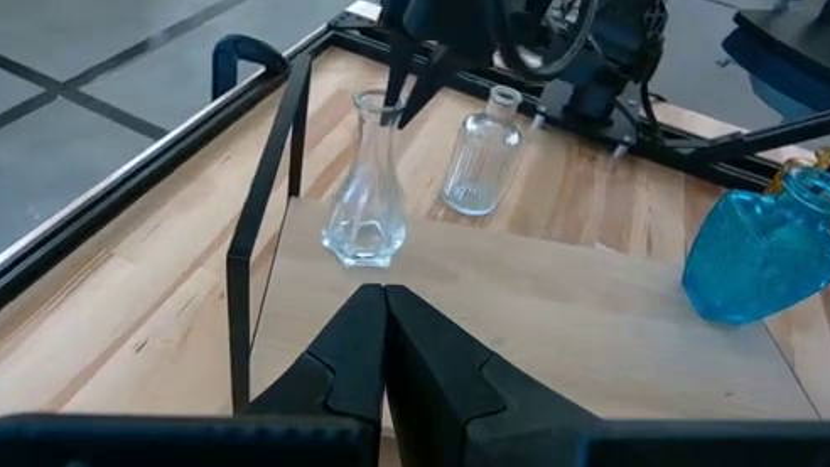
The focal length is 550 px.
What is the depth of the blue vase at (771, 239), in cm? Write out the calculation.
Physical size ≈ 8.5 cm
Opposite edges: (756, 194), (794, 303)
Apparent size = √((794 − 756)² + (303 − 194)²) = 115 px
Depth = focal length × physical size / apparent size = 550 × 8.5 / 115 = 40.7 cm
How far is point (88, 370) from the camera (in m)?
0.39
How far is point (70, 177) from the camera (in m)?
1.76
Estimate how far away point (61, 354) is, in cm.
39.0
